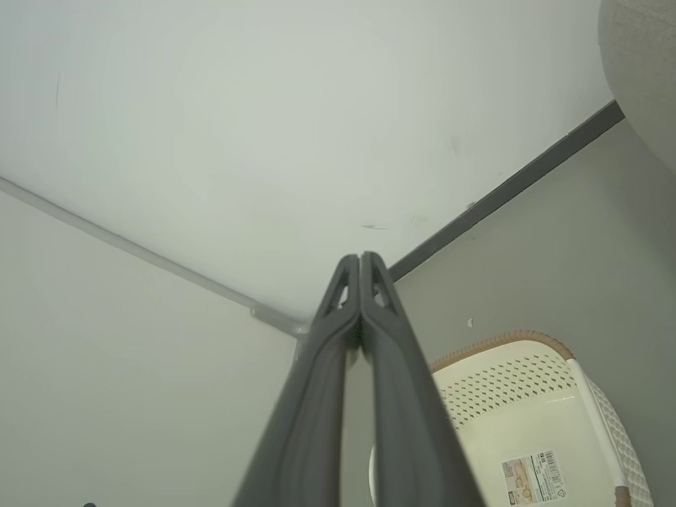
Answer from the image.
The distance from the camera to the spot at column 387, row 111 exceeds that to the basket seen at column 512, row 394 by 13.0 cm.
The distance from the camera to the spot at column 44, row 402 is 64.0 cm.
As the crow flies, the basket seen at column 512, row 394 to the spot at column 429, row 112 is 46.5 cm.
